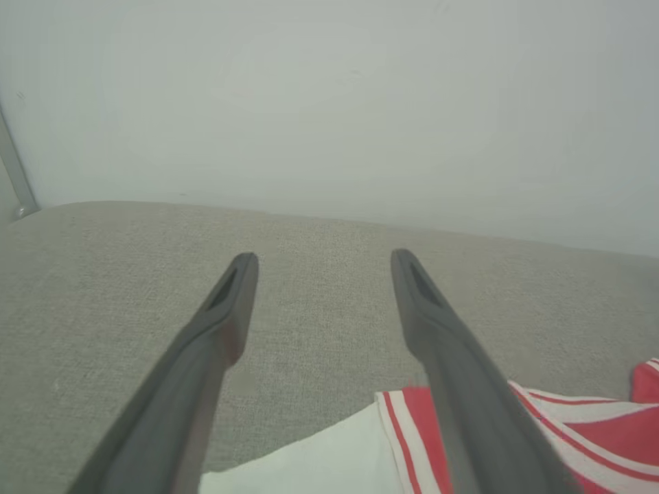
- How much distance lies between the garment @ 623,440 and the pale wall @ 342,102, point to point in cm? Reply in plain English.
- Best guess: 47.2 centimetres.
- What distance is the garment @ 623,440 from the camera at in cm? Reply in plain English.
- I'd estimate 18.8 centimetres.
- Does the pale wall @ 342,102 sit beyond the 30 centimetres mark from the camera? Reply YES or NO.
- YES
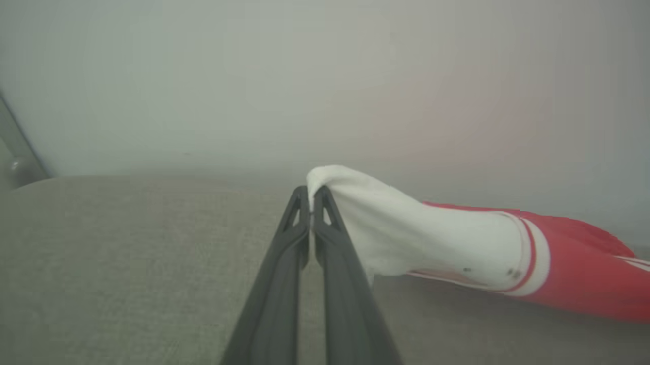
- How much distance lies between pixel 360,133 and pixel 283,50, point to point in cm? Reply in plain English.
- Best guess: 15.0 centimetres.
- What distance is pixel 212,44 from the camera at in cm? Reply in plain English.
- I'd estimate 30.9 centimetres.
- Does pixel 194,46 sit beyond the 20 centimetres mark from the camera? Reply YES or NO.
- YES
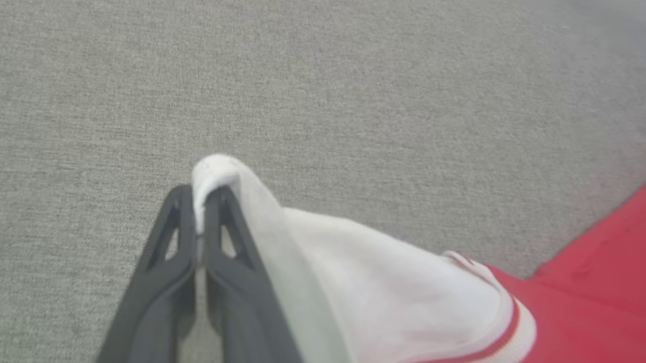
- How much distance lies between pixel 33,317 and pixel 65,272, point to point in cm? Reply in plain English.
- Best guess: 2.0 centimetres.
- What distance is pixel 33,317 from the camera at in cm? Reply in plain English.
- I'd estimate 15.0 centimetres.
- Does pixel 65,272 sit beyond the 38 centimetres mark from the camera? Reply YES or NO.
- NO
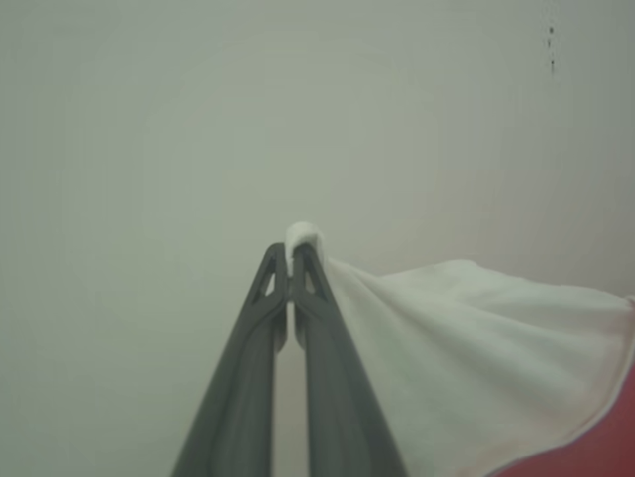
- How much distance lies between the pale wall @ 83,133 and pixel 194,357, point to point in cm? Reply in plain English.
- Best guess: 20.0 centimetres.
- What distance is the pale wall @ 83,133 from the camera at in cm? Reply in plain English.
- I'd estimate 24.4 centimetres.
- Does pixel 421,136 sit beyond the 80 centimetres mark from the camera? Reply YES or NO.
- NO
